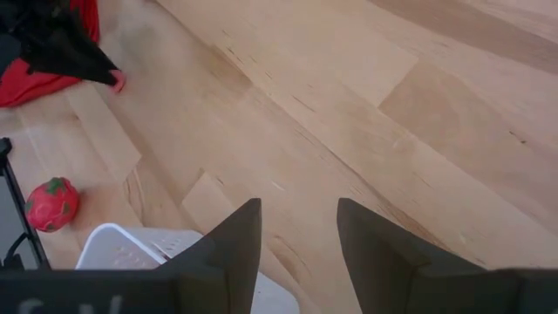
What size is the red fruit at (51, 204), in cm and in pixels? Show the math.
Real size: about 5.1 cm
Opposite edges: (39, 186), (65, 224)
Size in pixels = sqrt((65 - 39)^2 + (224 - 186)^2) = 46 px
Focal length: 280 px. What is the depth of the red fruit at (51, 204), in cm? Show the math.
Depth = focal length * real size / size in pixels = 280 * 5.1 / 46 = 31.0 cm
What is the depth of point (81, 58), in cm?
29.7
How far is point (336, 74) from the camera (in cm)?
23.1
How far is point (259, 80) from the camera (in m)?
0.262
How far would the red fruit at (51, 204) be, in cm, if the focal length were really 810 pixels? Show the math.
Depth = focal length * real size / size in pixels = 810 * 5.1 / 46 = 89.8 cm
